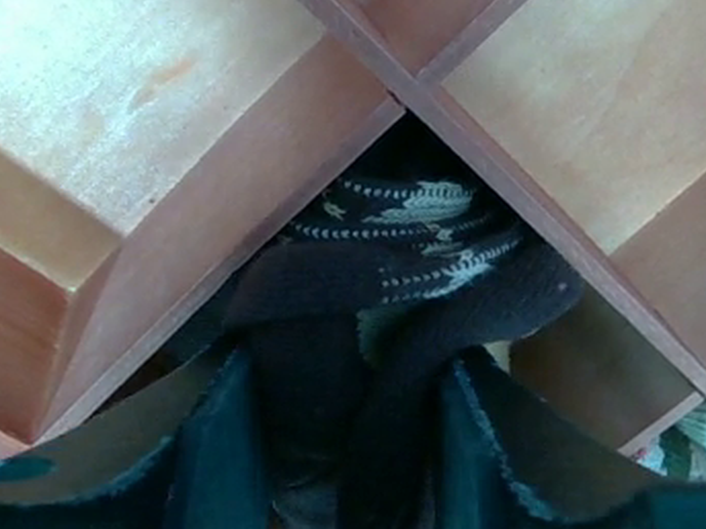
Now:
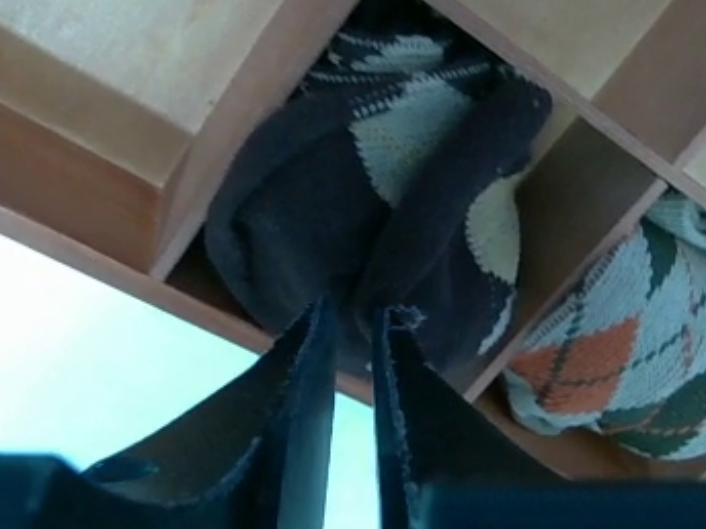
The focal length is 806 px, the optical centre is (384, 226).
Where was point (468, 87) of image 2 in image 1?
[499, 275]
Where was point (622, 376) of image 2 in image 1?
out of view
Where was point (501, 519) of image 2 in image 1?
on the gripper
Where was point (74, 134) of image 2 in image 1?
out of view
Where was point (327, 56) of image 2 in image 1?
[319, 207]
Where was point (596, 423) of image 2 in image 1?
out of view
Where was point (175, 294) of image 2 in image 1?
hidden
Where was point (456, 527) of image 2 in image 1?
on the gripper
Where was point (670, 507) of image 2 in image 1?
on the gripper
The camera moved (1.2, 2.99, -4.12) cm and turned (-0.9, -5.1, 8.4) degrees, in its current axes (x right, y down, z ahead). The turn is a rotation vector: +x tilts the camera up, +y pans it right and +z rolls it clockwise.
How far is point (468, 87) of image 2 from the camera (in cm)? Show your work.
In image 1: (499, 275)
Lens distortion: small
Corrected for the turn = (499, 275) rotated by (0.9, 5.1, -8.4) degrees = (578, 240)
Shift in y = 240 - 87 = 153 px
Pixels from centre = 240 - 226 = 14 px
Depth = (focal length × move down - pixels from centre × move ahead) / shift = (806 × 2.99 - 14 × (-4.12)) / 153 = (2409.94 - (-57.68)) / 153 = 2467.62 / 153 = 16.1 cm
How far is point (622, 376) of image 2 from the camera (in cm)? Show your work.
In image 1: out of view, so can't triangulate
Estimated depth ≈ 20.3 cm
